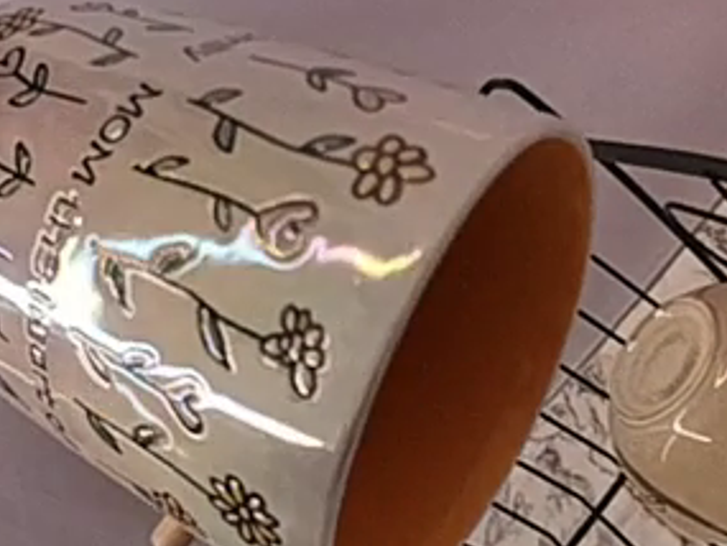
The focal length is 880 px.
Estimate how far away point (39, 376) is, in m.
0.13
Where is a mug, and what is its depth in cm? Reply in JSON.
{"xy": [271, 274], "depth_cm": 10.7}
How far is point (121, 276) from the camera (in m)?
0.12
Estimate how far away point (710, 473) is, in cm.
31.1
